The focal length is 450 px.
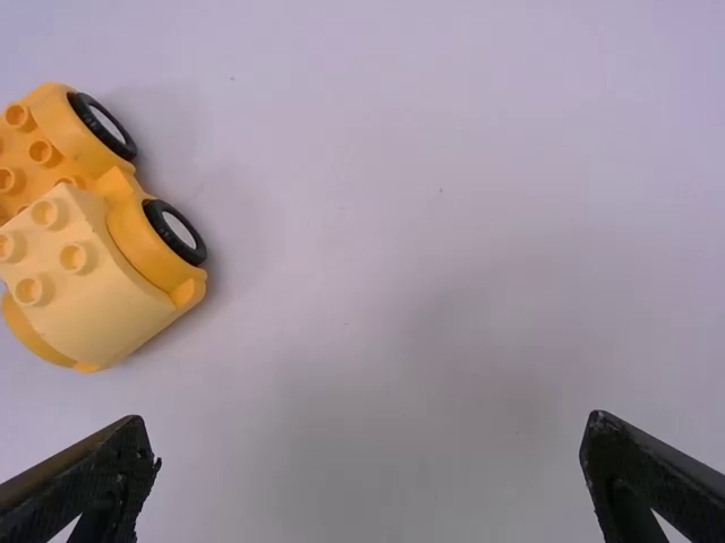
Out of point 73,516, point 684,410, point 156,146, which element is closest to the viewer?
point 73,516

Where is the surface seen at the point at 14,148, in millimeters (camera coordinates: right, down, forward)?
(-121, -44, 152)

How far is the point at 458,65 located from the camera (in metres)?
0.163

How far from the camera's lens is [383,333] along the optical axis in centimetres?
15.9

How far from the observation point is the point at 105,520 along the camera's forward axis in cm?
8.2

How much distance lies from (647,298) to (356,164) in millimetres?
113

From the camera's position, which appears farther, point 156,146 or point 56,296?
point 156,146

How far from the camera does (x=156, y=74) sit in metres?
0.173

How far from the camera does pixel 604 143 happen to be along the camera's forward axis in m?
0.157

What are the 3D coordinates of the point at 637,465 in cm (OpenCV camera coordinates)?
(4.7, 3.2, 7.5)

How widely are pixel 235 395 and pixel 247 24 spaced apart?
142mm

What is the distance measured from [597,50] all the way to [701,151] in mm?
51

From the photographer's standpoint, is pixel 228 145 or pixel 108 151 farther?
pixel 228 145

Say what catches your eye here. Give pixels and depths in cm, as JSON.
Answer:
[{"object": "paler studded block", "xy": [86, 278], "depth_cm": 12.9}, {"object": "orange-yellow vehicle", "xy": [147, 232], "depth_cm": 13.6}]

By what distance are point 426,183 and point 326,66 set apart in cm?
5.9

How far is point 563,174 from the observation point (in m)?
0.158

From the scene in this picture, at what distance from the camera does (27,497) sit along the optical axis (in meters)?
0.063

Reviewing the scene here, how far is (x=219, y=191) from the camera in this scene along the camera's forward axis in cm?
16.7
